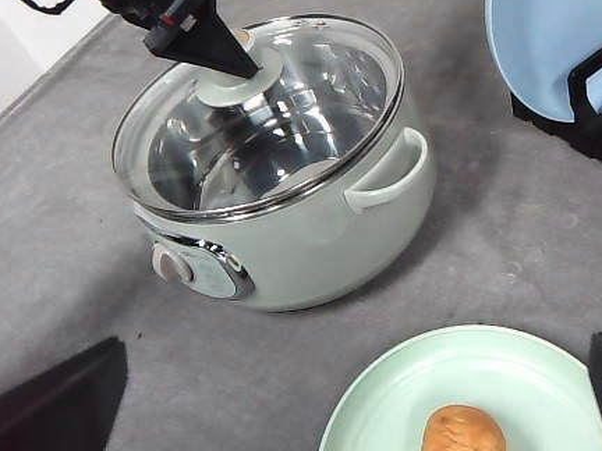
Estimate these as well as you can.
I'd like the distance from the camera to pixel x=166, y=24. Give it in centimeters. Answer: around 41.4 centimeters
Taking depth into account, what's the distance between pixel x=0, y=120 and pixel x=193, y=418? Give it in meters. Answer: around 0.629 meters
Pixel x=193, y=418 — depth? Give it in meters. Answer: around 0.506 meters
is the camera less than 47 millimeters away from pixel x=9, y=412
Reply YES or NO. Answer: NO
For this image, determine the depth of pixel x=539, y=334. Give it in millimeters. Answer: around 445 millimeters
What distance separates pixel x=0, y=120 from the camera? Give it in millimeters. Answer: around 940 millimeters
